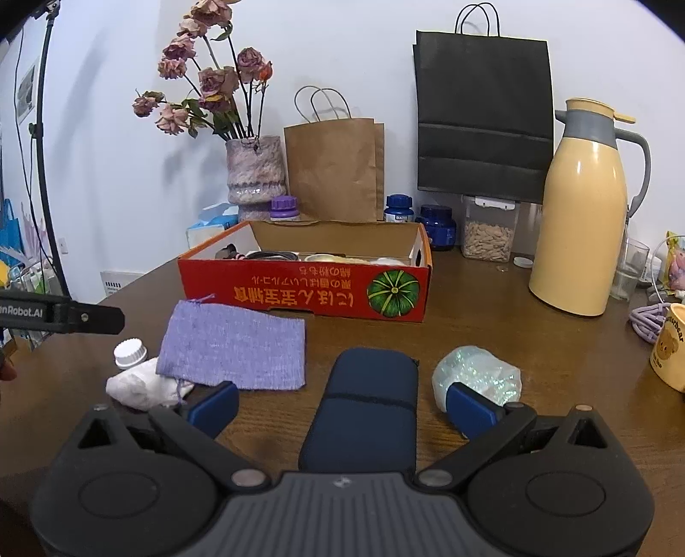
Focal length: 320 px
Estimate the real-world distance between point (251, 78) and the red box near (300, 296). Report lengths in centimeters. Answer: 43.7 centimeters.
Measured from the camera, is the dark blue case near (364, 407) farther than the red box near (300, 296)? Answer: No.
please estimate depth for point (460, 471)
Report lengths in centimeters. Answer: 5.8 centimeters.
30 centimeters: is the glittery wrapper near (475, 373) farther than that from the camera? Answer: No.
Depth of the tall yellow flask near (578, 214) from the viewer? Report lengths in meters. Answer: 0.325 meters.
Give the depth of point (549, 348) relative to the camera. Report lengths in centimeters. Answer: 30.9 centimeters.
